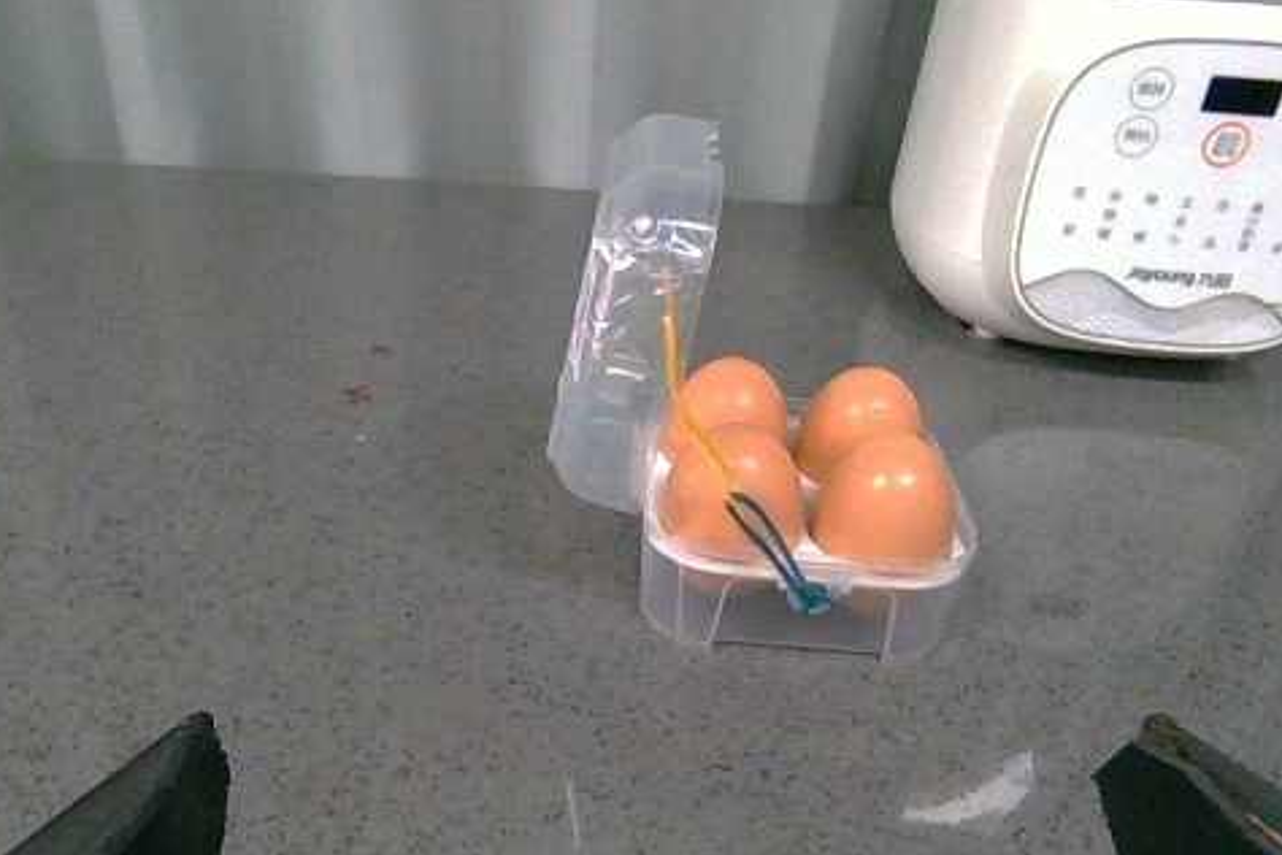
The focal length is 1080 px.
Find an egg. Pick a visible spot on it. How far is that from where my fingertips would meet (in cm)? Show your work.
Where the fingertips would meet: at (663, 755), depth ≈ 10.2 cm
Egg: at (885, 504), depth ≈ 30.7 cm
Ahead = object depth − fingertip depth = 30.7 − 10.2 = 20.5 cm
Right of the fingertips ≈ 8.1 cm
Down from the fingertips ≈ -2.8 cm
Total distance = √(ahead² + right² + down²) = √(20.5² + 8.1² + (-2.8)²) = 22.2 cm
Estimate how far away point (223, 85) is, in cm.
71.3
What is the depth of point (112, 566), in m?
0.347
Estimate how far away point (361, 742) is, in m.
0.286
